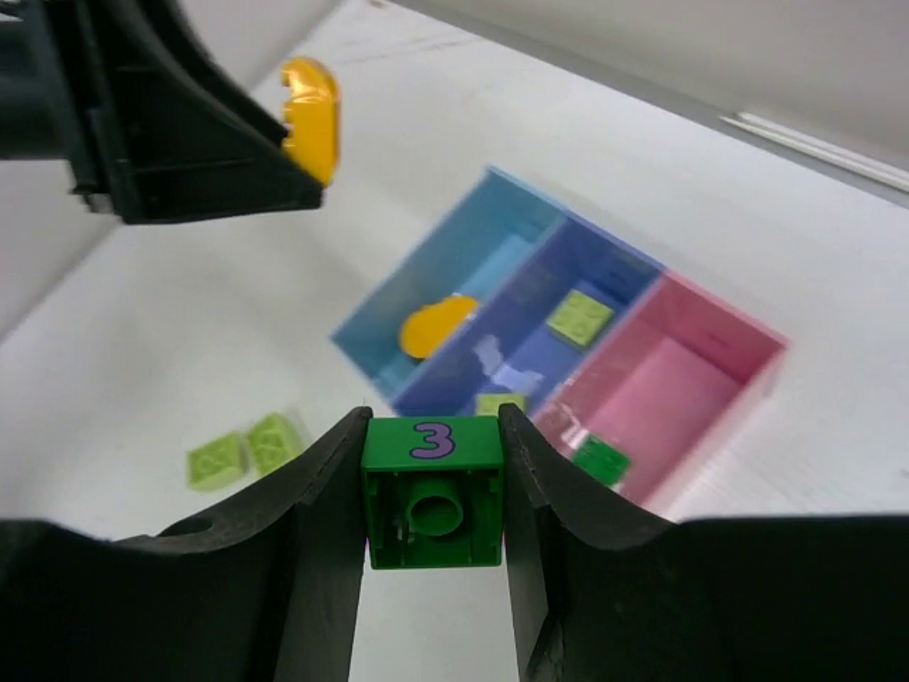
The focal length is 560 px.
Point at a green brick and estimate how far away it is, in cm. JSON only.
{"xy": [431, 469], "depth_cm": 12.0}
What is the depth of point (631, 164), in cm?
43.9
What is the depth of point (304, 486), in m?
0.091
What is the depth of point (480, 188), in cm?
39.6
